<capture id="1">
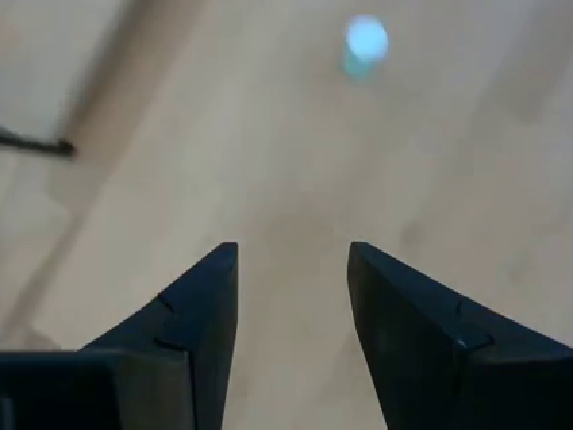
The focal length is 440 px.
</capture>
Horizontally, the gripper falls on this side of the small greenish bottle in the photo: left
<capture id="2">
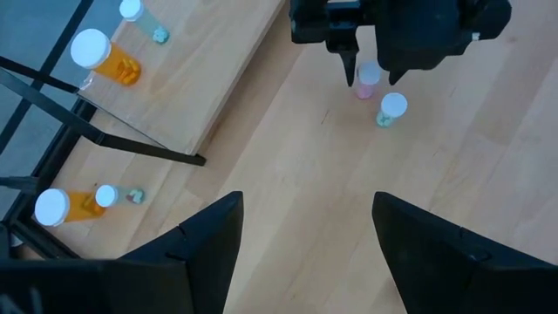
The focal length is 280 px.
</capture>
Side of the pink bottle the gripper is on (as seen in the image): left
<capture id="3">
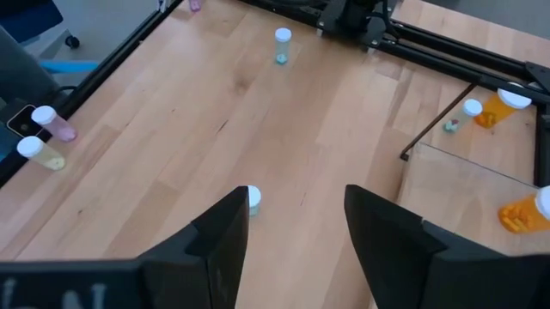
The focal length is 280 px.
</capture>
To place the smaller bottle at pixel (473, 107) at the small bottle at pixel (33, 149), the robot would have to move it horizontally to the left in the image.
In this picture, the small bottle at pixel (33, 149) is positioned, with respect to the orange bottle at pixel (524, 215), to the left.
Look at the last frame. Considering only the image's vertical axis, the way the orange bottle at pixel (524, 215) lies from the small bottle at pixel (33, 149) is down.
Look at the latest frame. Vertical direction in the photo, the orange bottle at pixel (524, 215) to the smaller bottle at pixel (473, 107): up.
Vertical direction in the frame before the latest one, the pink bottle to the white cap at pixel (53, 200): down.
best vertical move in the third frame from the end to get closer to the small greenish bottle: up
